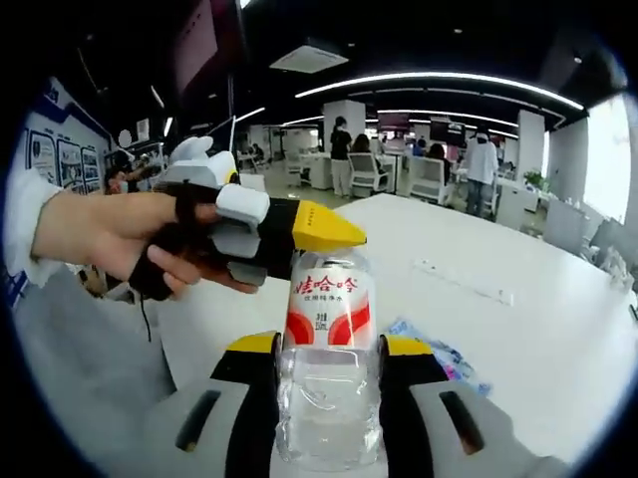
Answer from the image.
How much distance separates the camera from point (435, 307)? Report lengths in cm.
37.3 cm, roughly.
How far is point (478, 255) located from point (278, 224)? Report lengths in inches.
That's roughly 25.9 in.
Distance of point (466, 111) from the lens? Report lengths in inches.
153.1 in.
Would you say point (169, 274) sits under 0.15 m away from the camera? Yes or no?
Yes
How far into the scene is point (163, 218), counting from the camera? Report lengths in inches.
It's 3.5 in away.
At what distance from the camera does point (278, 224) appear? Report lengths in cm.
I'd estimate 10.0 cm.
